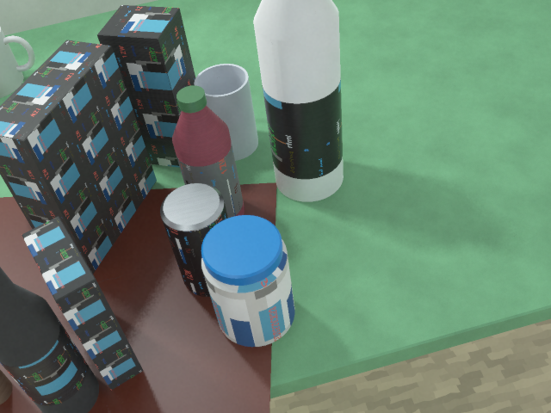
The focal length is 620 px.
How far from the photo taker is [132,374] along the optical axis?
636mm

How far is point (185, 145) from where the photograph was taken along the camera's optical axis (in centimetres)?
67.1

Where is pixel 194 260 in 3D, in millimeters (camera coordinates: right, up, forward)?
(-85, -56, 646)

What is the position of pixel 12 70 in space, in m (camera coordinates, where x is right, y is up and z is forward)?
(-0.429, 0.221, 1.007)

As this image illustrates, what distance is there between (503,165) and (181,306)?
17.21 inches

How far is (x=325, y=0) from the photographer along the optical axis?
61.8 centimetres

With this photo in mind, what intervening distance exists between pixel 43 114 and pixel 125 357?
25.3 centimetres

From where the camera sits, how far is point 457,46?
97.8cm

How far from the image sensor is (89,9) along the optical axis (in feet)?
3.79

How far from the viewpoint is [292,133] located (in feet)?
2.31

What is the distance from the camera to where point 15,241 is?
2.582 feet

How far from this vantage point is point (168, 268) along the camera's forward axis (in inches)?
28.84

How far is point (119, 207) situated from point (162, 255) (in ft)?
0.27

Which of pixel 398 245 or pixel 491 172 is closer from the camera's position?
pixel 398 245

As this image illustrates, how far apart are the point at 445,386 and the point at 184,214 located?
119.1cm

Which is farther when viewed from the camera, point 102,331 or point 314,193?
point 314,193

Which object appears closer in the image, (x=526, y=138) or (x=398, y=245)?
(x=398, y=245)

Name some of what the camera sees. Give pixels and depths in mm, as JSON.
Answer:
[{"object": "jar", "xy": [249, 280], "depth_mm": 565}, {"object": "bottle", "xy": [206, 149], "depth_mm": 670}, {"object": "box", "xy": [82, 301], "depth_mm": 533}, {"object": "can", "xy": [191, 228], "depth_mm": 611}]
